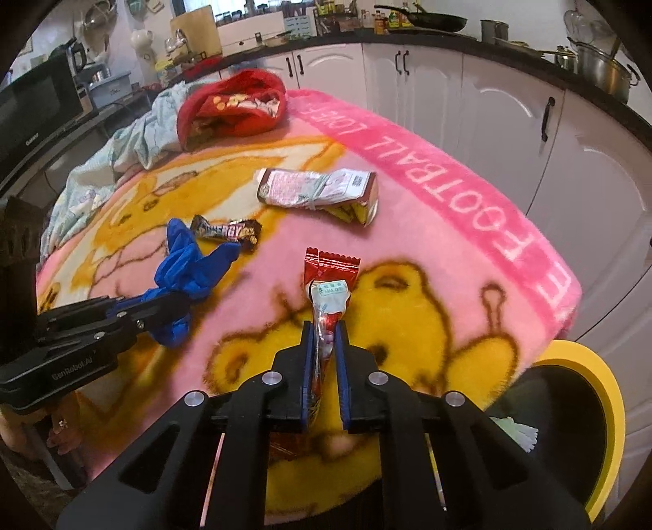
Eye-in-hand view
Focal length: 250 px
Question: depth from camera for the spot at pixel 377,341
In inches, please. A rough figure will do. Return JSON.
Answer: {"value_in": 6}

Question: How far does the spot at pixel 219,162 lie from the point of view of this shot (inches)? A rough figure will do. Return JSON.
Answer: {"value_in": 13}

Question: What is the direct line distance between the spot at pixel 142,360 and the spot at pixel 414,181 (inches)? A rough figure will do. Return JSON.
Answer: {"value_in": 12}

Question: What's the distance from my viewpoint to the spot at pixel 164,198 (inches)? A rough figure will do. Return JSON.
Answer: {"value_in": 12}

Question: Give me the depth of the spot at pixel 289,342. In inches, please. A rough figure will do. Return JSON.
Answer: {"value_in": 6}

